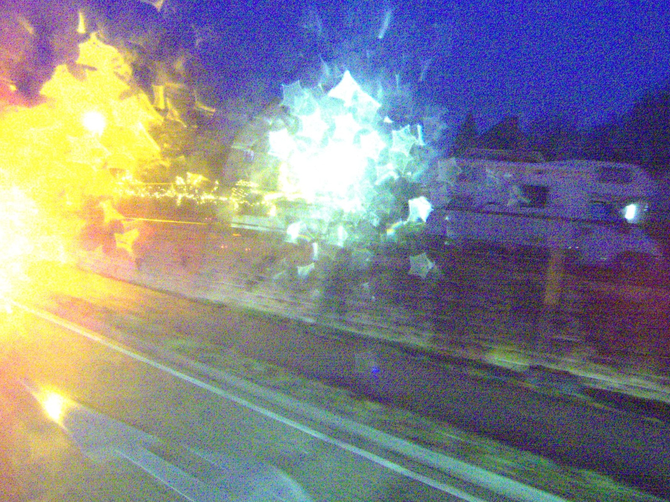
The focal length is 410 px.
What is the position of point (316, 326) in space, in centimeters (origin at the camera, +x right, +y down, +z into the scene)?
(-38, 154, 866)

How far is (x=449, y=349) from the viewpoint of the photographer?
8.34 meters

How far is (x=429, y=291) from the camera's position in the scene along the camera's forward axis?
863cm

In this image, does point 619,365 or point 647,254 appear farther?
point 647,254

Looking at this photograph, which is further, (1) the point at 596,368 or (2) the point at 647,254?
(2) the point at 647,254

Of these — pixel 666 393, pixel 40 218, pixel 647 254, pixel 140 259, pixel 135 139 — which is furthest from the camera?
pixel 135 139

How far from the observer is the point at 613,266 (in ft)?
26.2

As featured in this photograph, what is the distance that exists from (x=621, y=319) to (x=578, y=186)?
377cm

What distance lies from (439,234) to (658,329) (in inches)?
203

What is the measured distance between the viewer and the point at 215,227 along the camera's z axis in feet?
33.1

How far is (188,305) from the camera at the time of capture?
9.93 m

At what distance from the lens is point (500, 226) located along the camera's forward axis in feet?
34.4

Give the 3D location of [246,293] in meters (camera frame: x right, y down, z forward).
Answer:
(-2.07, 0.97, 9.77)

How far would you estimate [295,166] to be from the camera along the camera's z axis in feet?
102

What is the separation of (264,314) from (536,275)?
5.89 metres

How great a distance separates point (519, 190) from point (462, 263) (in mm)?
3153

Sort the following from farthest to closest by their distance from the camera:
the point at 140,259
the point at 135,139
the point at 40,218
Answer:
1. the point at 135,139
2. the point at 40,218
3. the point at 140,259

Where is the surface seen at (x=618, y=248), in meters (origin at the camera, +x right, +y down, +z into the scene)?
(6.94, -0.05, 9.74)

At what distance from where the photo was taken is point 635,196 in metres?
9.66

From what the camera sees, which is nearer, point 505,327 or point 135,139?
point 505,327

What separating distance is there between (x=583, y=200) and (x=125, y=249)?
12.5m

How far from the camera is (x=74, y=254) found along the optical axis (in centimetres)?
1411

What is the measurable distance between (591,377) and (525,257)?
352 cm
